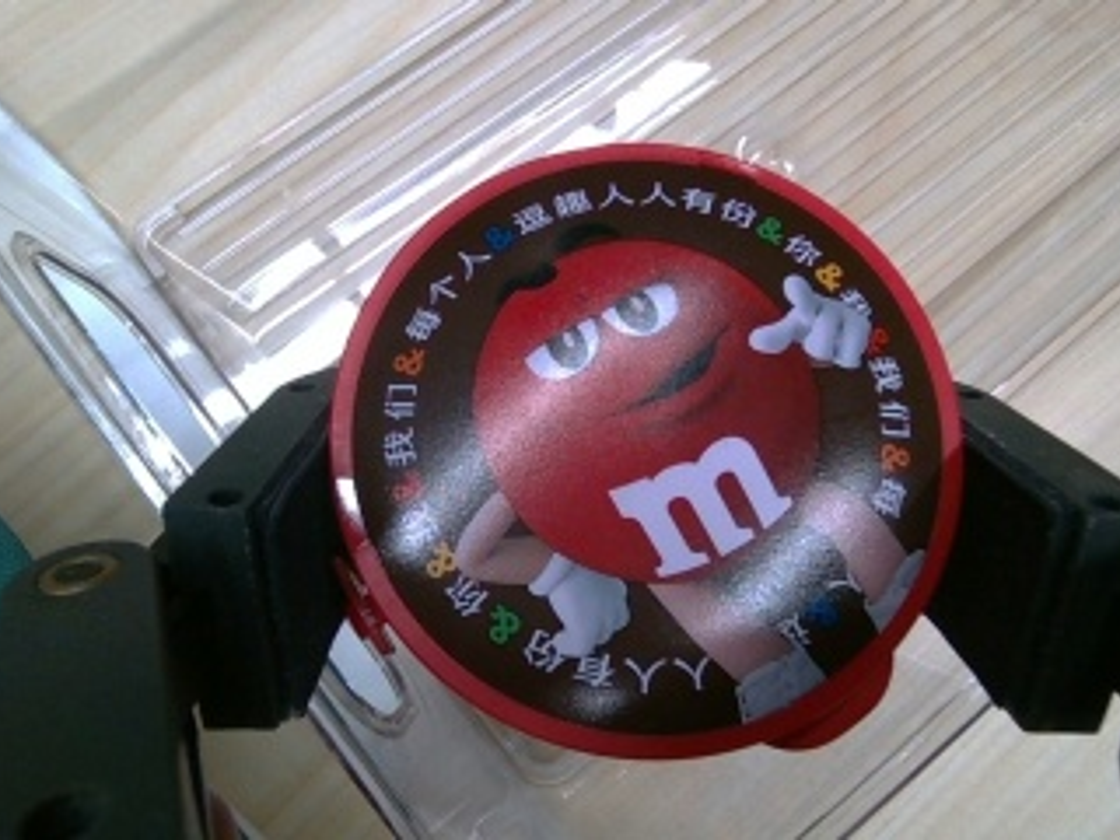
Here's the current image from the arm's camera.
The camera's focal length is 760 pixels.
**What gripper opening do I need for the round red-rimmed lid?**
69mm.

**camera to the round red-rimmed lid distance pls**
83mm.

